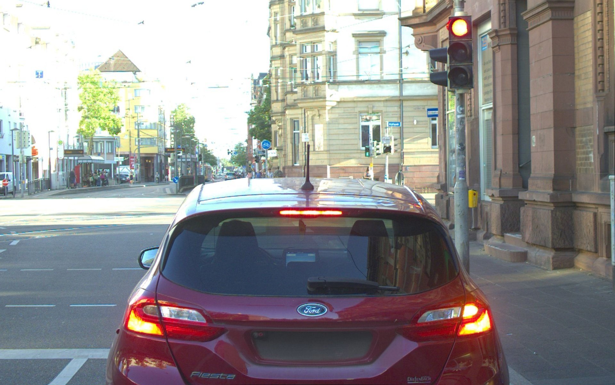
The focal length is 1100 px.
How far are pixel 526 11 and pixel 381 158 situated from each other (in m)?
43.6

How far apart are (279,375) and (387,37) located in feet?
194

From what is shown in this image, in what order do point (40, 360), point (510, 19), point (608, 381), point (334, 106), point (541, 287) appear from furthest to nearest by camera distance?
point (334, 106) > point (510, 19) > point (541, 287) > point (40, 360) > point (608, 381)

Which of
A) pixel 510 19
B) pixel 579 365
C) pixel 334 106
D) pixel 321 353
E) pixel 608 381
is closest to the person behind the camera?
pixel 321 353

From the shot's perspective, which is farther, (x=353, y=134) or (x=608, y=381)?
(x=353, y=134)

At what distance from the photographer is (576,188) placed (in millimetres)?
14482

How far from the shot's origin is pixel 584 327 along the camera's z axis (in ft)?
32.2

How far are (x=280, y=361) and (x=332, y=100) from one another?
5831 centimetres

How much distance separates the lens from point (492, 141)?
19.8 meters

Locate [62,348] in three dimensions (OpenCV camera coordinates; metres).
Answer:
(-2.10, 1.37, 9.49)

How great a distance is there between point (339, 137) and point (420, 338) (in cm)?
5879

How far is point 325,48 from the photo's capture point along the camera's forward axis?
62854 millimetres

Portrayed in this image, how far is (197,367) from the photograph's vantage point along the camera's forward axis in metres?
4.17

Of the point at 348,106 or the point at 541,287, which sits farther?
the point at 348,106

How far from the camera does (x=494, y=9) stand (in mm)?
18316

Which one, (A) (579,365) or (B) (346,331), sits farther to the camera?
(A) (579,365)

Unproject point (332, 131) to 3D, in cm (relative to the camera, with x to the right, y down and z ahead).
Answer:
(154, -326, 6310)

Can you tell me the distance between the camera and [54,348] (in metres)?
9.45

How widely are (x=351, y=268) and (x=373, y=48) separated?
5950 cm

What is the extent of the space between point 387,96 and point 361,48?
3.11 m

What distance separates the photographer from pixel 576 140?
47.5 ft

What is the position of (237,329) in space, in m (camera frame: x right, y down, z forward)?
(-0.26, 0.53, 4.14)

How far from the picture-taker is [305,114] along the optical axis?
69.4 metres
